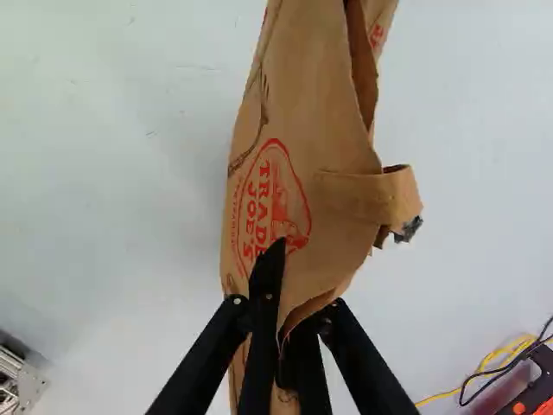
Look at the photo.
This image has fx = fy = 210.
Find the distance between pixel (257, 382) and the camera.
1. 8.4 cm
2. 15.4 cm
3. 2.5 cm
4. 4.6 cm
Answer: 1
distance from pixel (471, 367) to pixel (257, 382)?
1. 124.4 cm
2. 561.8 cm
3. 264.4 cm
Answer: 1
Let me know the depth of pixel (79, 287).
1. 42.4 cm
2. 20.7 cm
Answer: 1
pixel (471, 367) or pixel (199, 115) nearer to camera
1. pixel (471, 367)
2. pixel (199, 115)
Answer: 2
Need the farther of pixel (81, 224) and pixel (492, 114) from the camera.
1. pixel (81, 224)
2. pixel (492, 114)
Answer: 2
How far does pixel (219, 71) lie from the point of view of this shot?
1. 15.2 cm
2. 23.6 cm
3. 36.6 cm
Answer: 3
Work out how far pixel (79, 287) is from pixel (492, 114).
1. 218.1 cm
2. 104.1 cm
3. 23.7 cm
4. 49.7 cm
Answer: 2
